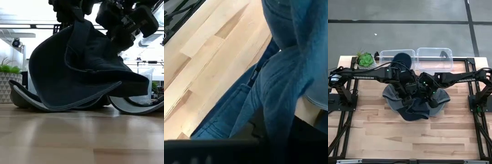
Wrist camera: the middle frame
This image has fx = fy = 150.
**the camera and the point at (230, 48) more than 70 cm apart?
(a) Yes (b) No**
(b)

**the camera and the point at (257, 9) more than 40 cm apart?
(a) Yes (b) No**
(b)

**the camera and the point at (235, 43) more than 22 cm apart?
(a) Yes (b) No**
(a)

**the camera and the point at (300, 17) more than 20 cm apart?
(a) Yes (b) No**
(b)

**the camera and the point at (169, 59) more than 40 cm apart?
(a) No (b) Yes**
(a)

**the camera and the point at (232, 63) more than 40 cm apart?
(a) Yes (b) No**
(b)

